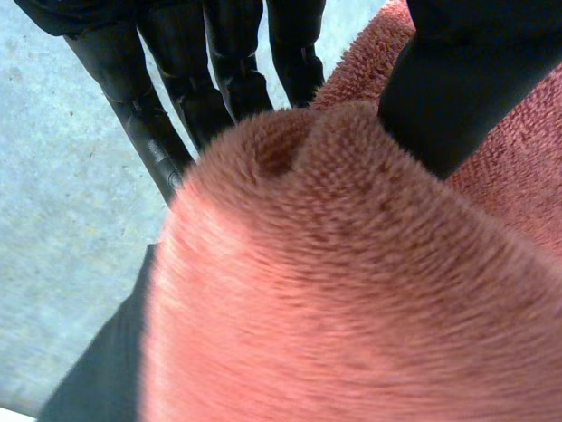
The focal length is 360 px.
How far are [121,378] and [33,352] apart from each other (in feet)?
1.527

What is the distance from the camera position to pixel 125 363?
229mm

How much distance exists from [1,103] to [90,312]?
0.345m

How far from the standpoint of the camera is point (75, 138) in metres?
0.554

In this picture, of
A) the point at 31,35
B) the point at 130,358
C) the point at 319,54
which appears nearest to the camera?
the point at 130,358

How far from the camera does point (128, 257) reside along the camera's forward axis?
60.3cm

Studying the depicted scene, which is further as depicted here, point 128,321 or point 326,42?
point 326,42

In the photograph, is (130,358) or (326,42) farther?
(326,42)

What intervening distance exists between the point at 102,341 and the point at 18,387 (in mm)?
450

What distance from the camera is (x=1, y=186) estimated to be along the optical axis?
1.716 ft

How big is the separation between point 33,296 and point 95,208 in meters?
0.164

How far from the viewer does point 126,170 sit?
0.588 metres

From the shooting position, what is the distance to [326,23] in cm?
70.1

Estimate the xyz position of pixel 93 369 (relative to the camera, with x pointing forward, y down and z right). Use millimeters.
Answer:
(242, 109, -128)

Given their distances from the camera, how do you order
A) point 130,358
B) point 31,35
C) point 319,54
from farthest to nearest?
1. point 319,54
2. point 31,35
3. point 130,358

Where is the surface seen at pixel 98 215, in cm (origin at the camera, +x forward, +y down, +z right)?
(57.8, 0.8, -29.8)

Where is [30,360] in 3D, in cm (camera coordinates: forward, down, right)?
(56.1, 23.8, -39.8)

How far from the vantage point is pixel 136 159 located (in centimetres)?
59.1

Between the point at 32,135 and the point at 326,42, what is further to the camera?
the point at 326,42

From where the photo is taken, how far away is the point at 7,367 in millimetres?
551

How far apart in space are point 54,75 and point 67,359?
0.453 m

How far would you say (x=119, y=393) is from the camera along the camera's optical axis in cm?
21.4

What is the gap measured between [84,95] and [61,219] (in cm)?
19.8
